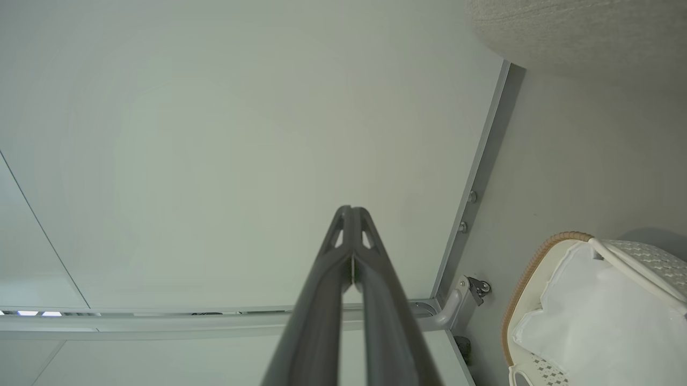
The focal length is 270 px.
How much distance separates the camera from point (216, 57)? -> 52.9 centimeters
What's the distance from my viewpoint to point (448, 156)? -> 67.9 centimeters
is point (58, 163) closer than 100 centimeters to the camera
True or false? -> True
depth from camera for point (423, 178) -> 70.5 centimeters
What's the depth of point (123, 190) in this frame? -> 63.5 centimeters
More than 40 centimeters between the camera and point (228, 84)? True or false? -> True
